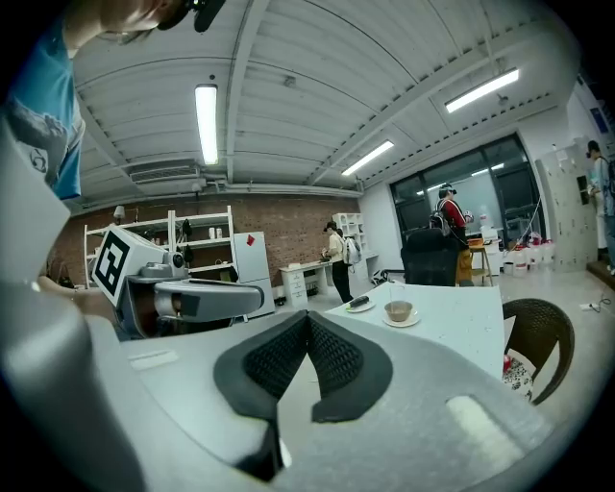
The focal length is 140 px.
**Question:** Find the distance between point [182, 306] and point [315, 171]. (Unit: cm)
**Answer:** 357 centimetres

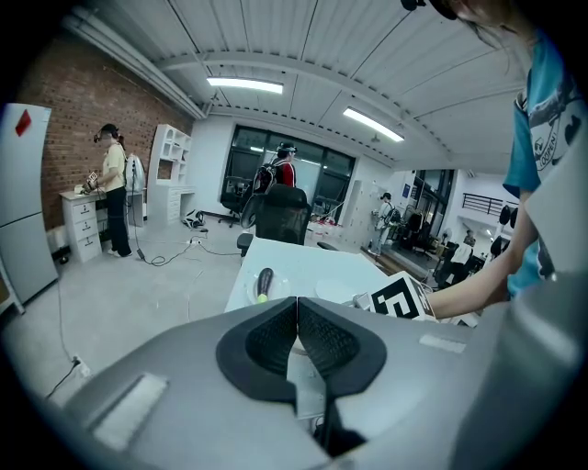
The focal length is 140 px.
**Question:** Find the distance between point [298, 128] and point [390, 238]. (Unit: cm)
**Answer:** 429 centimetres

